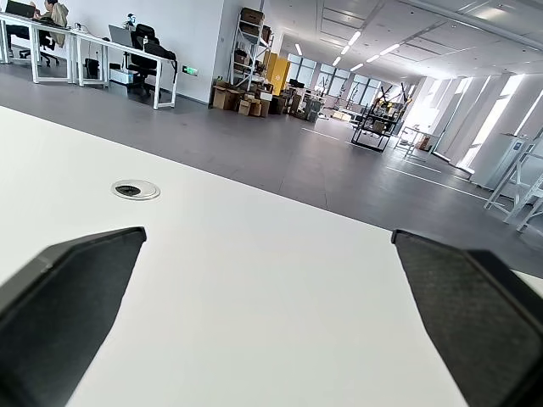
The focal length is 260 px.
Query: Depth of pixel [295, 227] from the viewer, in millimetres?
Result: It's about 372 millimetres away.
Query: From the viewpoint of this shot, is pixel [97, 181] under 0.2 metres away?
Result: no
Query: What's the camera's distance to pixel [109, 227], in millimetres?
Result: Maybe 266 millimetres.
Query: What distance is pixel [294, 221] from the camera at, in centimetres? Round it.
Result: Roughly 39 centimetres.
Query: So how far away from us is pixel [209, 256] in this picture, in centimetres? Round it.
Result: 27 centimetres.
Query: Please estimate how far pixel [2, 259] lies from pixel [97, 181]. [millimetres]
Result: I'd say 166 millimetres.
